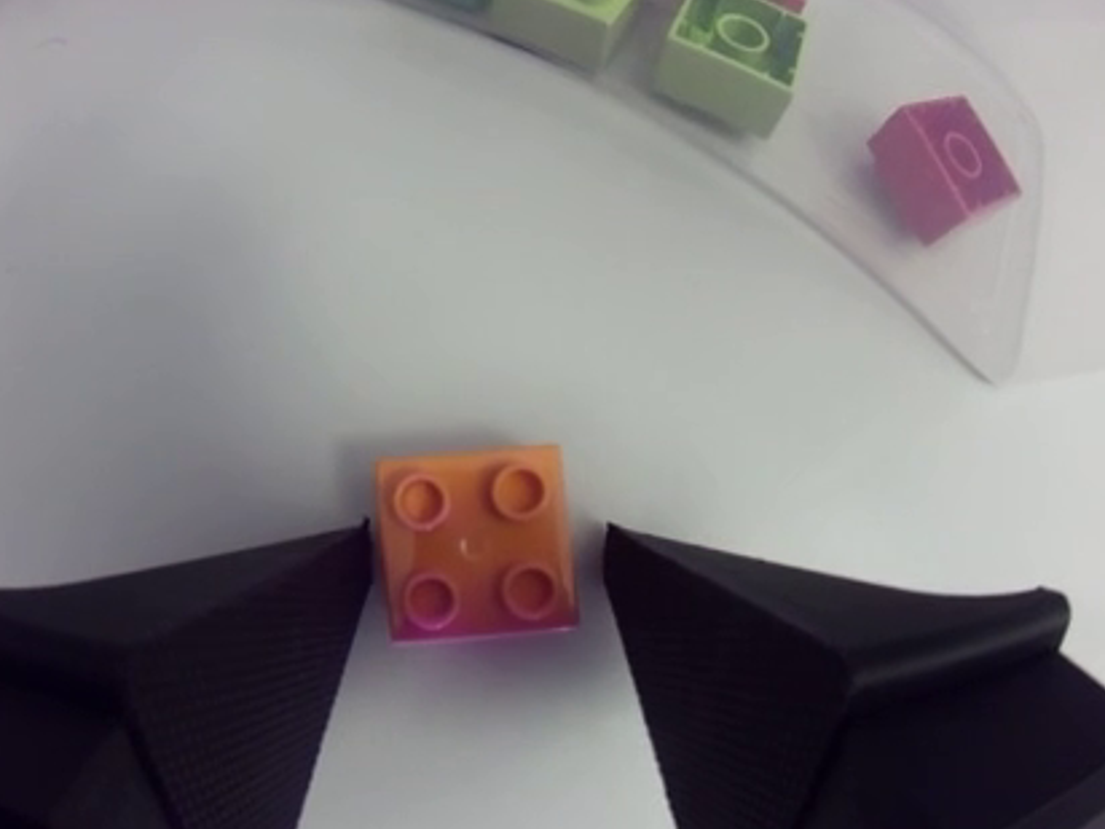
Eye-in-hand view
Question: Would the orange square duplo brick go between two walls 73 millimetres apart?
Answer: yep

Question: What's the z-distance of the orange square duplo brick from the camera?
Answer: approximately 96 millimetres

